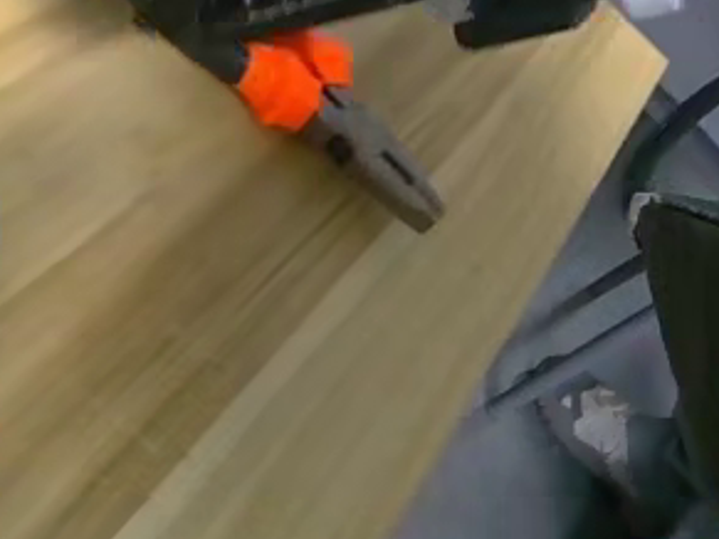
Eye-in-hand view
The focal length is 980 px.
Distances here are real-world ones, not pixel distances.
distance between point (428, 468) and point (460, 401) ... 0.03 meters.
spatial distance point (258, 255) to point (223, 11) ... 0.07 meters.
camera range to point (557, 194) ... 0.39 meters.
point (460, 401) vs point (8, 223) farther ... Point (460, 401).
distance camera to point (428, 468) ... 0.29 meters.
